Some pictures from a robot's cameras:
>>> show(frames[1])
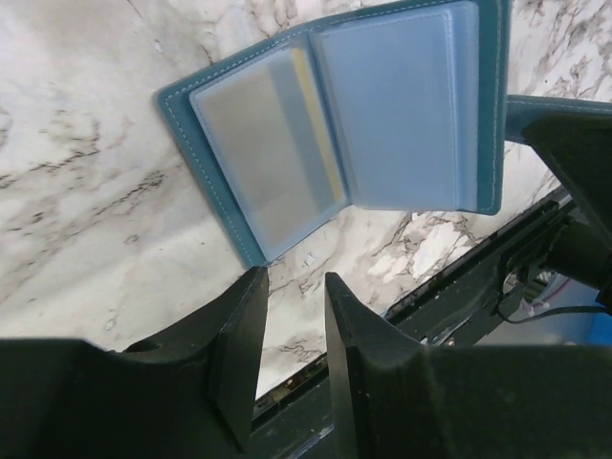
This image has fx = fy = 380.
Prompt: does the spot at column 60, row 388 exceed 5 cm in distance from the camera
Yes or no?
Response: no

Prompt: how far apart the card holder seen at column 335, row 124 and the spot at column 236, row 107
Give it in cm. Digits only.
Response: 5.1

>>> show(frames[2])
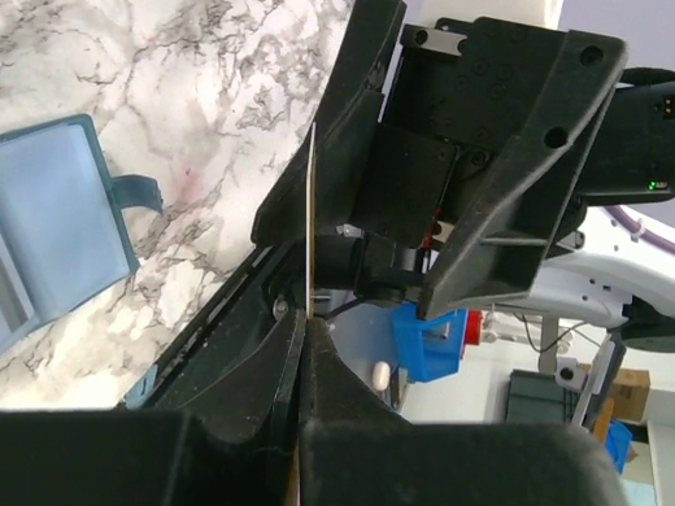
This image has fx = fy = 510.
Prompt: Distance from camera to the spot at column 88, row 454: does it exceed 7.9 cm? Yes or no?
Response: no

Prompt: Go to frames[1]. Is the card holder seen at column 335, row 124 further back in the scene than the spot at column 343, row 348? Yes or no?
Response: yes

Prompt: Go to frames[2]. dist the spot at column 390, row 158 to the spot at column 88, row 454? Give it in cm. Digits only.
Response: 20.8

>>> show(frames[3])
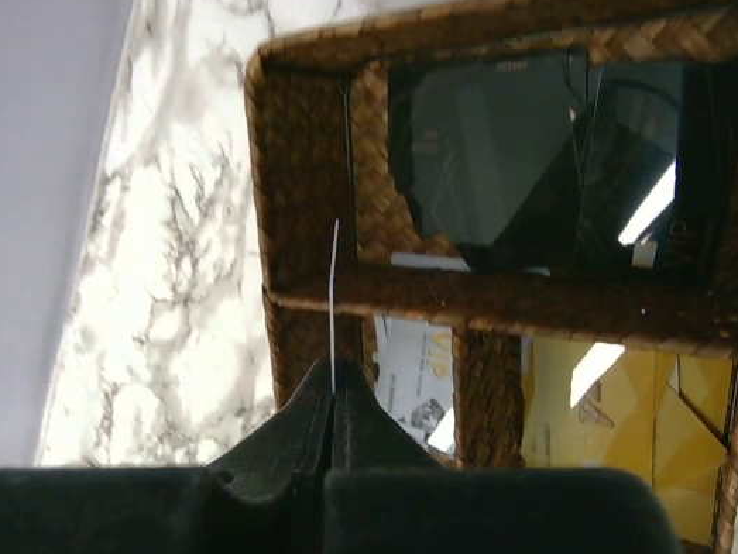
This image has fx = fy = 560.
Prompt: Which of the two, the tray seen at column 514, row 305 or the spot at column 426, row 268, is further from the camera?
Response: spot at column 426, row 268

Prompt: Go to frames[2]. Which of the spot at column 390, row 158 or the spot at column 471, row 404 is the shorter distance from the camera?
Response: spot at column 390, row 158

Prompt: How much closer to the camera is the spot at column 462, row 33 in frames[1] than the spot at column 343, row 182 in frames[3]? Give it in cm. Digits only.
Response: 17.1

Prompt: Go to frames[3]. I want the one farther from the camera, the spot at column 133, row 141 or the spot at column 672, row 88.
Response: spot at column 133, row 141

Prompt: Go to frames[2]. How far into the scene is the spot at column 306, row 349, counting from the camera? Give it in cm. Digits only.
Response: 11.2

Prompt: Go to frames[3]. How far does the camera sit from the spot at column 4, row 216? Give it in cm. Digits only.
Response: 40.9

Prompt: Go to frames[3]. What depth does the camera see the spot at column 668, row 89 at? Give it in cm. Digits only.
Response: 21.9

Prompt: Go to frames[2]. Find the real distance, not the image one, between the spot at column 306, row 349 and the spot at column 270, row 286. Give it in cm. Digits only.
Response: 40.8

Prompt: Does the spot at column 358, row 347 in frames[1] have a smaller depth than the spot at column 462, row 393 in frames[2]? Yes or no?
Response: yes

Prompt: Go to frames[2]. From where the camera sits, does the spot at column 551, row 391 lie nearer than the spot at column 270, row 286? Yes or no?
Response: no

